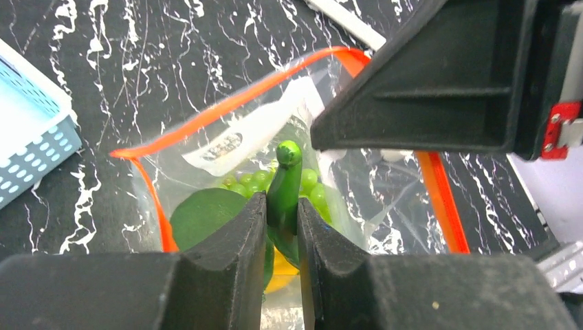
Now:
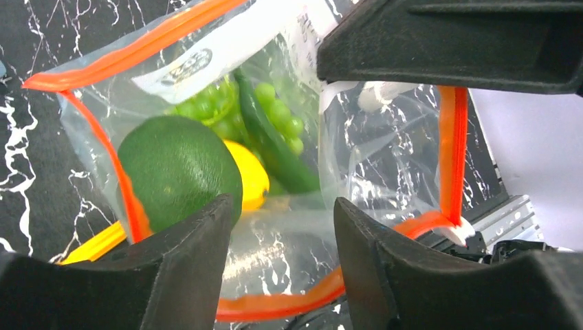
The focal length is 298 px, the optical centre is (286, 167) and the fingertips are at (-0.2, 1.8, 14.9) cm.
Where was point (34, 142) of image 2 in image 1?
[97, 201]
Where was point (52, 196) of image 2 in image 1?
[108, 247]
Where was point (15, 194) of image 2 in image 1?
[79, 246]
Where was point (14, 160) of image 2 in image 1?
[80, 217]
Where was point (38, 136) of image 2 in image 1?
[101, 196]
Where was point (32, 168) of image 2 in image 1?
[94, 223]
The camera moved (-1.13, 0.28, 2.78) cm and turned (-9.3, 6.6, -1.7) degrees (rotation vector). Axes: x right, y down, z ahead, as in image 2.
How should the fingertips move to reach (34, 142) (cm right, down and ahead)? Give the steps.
Same point in image 1: (97, 201)
Lens distortion: small, but there's too little parallax to triangulate reliably
Depth: about 27.1 cm
Right of the camera: about -23.2 cm
Down from the camera: about -2.3 cm
From the fingertips = (right, down, depth) - fingertips = (-23.2, -2.3, 27.1) - (-0.2, 1.8, 14.9) = (-23.0, -4.1, 12.2) cm
Would closing now pinch that exact spot? no
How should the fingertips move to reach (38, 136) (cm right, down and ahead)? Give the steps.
Same point in image 1: (101, 196)
Lens distortion: small
Without the rotation = (101, 196) rotated by (9.3, -6.6, 1.7) degrees = (50, 141)
Parallax in x = 50 - 38 = 12 px
Pixels from centre = 50 - 286 = -236 px
Depth = (focal length * move right - pixels from centre * move ahead) / parallax = (298 * (-1.13) - (-236) * 2.78) / 12 = (-336.74 - (-656.08)) / 12 = 319.34 / 12 = 26.6 cm
Right of the camera: about -22.4 cm
Down from the camera: about -2.9 cm
From the fingertips = (right, down, depth) - fingertips = (-22.4, -2.9, 26.6) - (-0.2, 1.8, 14.9) = (-22.2, -4.7, 11.7) cm
Would closing now pinch that exact spot? no
